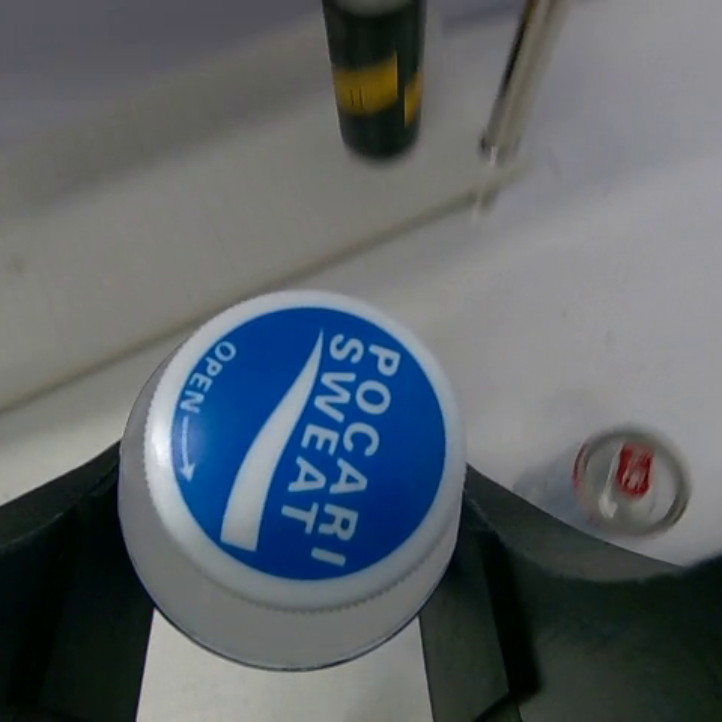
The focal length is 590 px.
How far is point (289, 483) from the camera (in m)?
0.072
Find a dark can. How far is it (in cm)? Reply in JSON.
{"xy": [373, 36], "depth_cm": 31.4}
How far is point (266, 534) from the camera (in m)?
0.069
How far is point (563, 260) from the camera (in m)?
0.445
